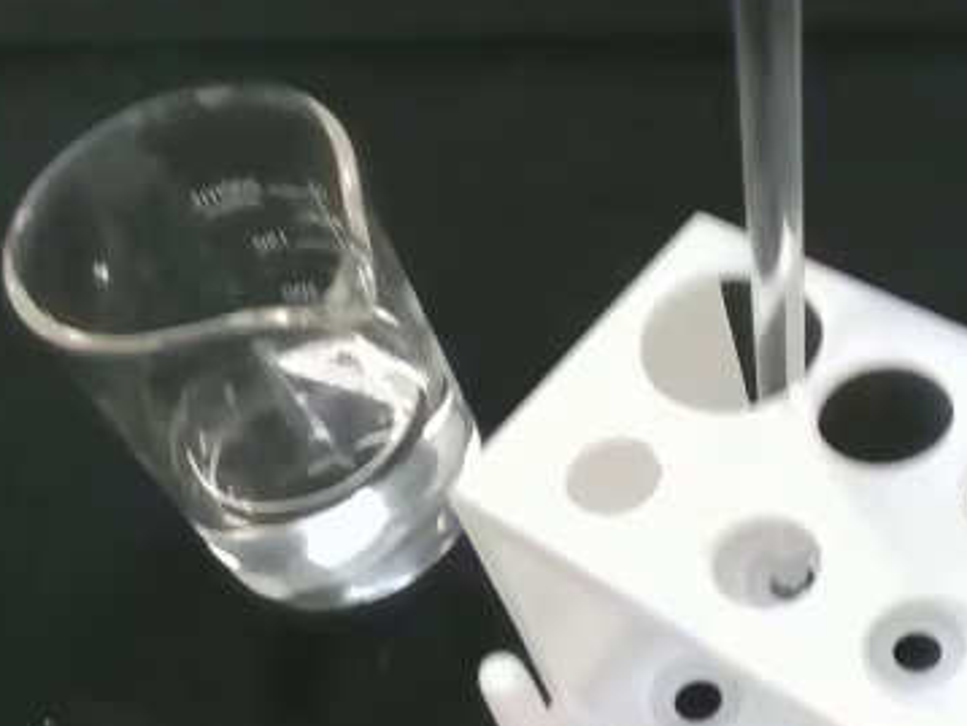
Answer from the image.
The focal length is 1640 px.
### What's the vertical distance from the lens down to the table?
It's 0.301 m up.

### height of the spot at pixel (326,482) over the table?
Its height is 0.042 m.

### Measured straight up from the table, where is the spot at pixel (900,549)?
It's 0.089 m up.

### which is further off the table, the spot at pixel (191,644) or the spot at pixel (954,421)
It's the spot at pixel (954,421).

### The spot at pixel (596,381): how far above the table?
It's 0.089 m up.

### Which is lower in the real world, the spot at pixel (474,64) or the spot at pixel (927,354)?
It's the spot at pixel (474,64).

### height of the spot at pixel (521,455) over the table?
Its height is 0.089 m.

